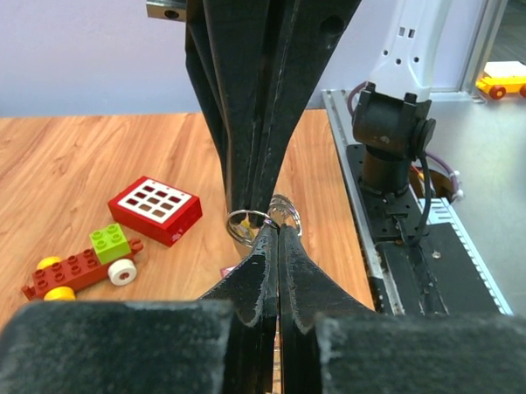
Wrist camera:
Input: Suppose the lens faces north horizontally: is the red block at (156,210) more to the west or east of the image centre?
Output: west
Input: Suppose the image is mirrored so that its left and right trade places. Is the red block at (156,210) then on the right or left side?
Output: right
